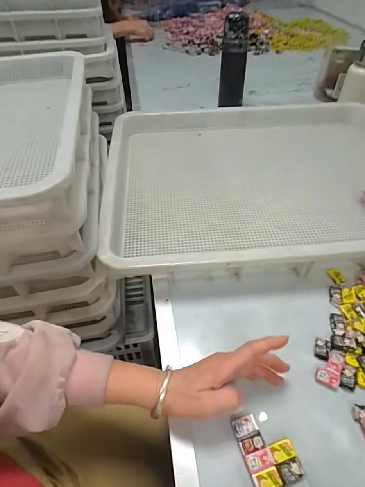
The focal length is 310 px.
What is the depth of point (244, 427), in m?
0.34
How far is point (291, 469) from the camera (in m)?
0.31
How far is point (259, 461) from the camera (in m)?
0.32
